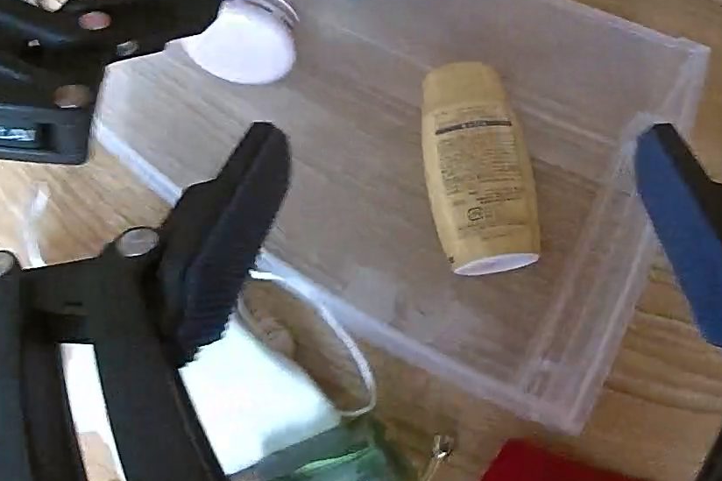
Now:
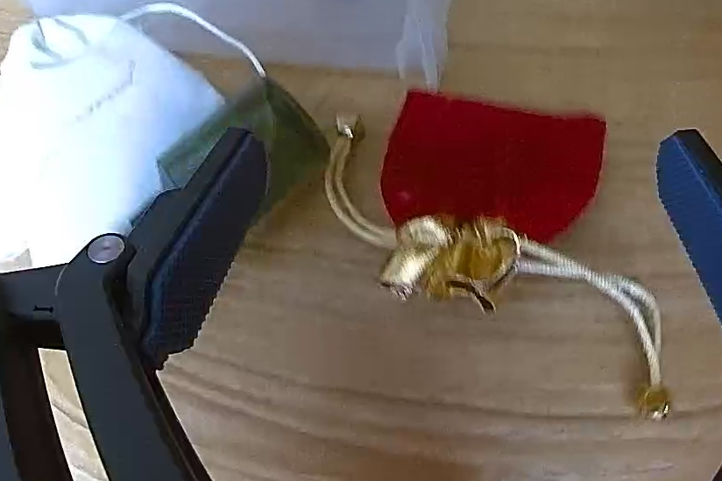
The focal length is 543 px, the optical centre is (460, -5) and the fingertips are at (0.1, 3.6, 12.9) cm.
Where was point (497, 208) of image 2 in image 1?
out of view
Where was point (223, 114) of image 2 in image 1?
[327, 428]
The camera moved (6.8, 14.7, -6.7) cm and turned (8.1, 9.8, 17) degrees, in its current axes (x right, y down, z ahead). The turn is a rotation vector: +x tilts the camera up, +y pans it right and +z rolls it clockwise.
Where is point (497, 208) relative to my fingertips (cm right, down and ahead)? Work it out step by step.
Same point in image 1: out of view, so can't triangulate
Estimated depth: about 15.4 cm
Right of the camera: about 1.1 cm
Down from the camera: about 6.4 cm
Offset = (right, down, depth) - fingertips = (1.1, 6.4, 15.4) - (0.1, 3.6, 12.9) = (1.0, 2.8, 2.5) cm
Would the fingertips close on that exact spot? no
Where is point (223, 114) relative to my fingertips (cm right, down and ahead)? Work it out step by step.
Same point in image 1: (327, 428)
Lens distortion: too large to triangulate
Estimated depth: about 17.1 cm
Right of the camera: about -8.1 cm
Down from the camera: about 4.1 cm
Offset = (right, down, depth) - fingertips = (-8.1, 4.1, 17.1) - (0.1, 3.6, 12.9) = (-8.2, 0.5, 4.2) cm
Would the fingertips close on that exact spot? no
